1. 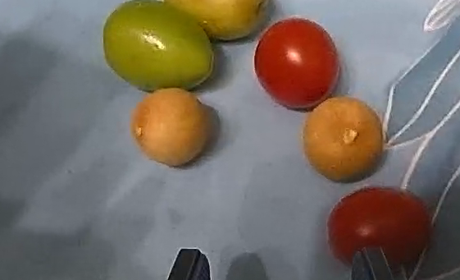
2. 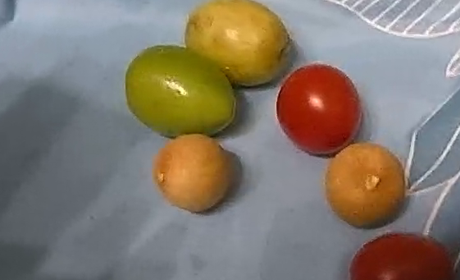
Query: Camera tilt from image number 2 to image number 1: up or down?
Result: down
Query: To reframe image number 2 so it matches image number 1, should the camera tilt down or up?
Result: down
